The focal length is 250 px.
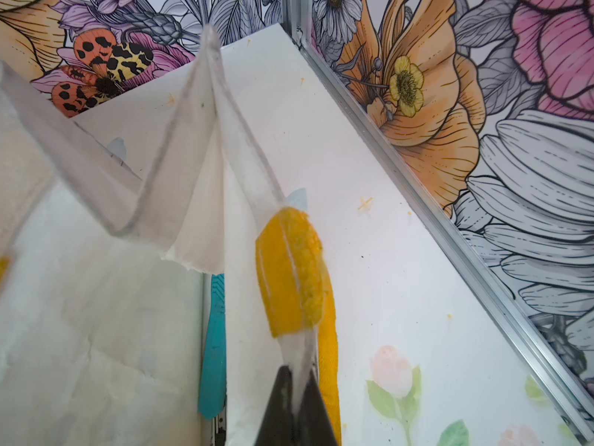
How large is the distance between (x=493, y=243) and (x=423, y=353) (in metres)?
0.162

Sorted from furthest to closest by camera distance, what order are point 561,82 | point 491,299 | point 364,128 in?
point 364,128, point 491,299, point 561,82

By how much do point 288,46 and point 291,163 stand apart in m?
0.210

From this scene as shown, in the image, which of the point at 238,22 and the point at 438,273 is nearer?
the point at 438,273

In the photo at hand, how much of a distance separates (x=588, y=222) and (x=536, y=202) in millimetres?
39

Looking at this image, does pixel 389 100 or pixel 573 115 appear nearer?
pixel 573 115

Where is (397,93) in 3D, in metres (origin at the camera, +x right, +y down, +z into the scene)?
(0.140, -0.169, 0.359)

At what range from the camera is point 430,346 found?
0.268 m

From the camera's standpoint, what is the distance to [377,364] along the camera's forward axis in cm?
26.3

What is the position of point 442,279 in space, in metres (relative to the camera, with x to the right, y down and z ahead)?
(0.169, 0.062, 0.290)

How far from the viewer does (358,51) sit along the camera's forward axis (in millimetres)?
389

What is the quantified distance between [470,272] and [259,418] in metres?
0.344

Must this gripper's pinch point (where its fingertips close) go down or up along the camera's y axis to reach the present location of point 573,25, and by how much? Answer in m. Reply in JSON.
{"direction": "up", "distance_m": 0.181}

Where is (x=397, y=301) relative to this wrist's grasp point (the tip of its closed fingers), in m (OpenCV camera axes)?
(0.116, 0.030, 0.191)

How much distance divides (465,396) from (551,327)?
0.144m

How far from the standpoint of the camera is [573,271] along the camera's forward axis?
0.819 feet

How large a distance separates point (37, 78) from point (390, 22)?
18.13 inches

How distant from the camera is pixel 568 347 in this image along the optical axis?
0.289 m

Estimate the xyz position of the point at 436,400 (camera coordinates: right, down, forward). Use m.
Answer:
(0.143, 0.170, 0.252)

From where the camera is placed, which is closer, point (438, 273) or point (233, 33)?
point (438, 273)

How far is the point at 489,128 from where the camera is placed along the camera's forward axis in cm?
26.1

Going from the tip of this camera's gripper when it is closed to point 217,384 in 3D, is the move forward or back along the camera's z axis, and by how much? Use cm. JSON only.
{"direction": "forward", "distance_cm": 15.7}

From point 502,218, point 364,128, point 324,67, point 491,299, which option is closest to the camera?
point 502,218

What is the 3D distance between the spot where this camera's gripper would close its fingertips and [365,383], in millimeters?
207

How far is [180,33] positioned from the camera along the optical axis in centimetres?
39.4

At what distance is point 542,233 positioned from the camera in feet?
0.848

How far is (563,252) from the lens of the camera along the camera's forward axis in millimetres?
248
